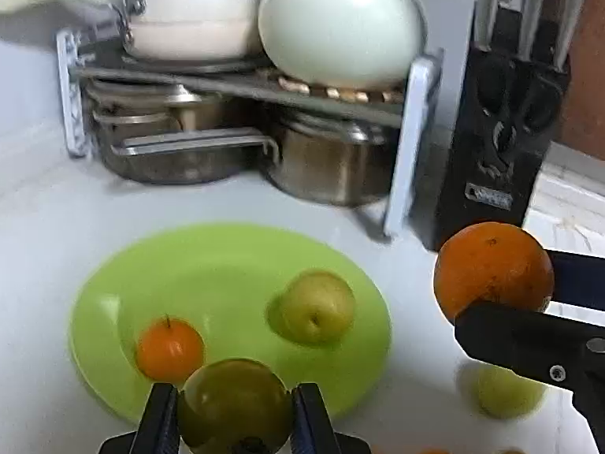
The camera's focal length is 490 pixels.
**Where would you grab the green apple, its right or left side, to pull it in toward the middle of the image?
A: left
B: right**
A: left

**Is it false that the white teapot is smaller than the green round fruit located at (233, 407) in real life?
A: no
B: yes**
B: yes

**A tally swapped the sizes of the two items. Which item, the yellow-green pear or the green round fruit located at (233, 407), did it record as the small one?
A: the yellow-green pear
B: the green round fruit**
A: the yellow-green pear

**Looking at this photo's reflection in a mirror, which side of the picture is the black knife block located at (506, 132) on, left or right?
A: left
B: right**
A: left

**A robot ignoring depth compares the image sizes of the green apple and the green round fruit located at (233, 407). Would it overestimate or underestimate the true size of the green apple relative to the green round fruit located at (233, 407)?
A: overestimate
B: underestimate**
B: underestimate

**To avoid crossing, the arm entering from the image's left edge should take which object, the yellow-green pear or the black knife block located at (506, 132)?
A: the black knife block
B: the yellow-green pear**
B: the yellow-green pear

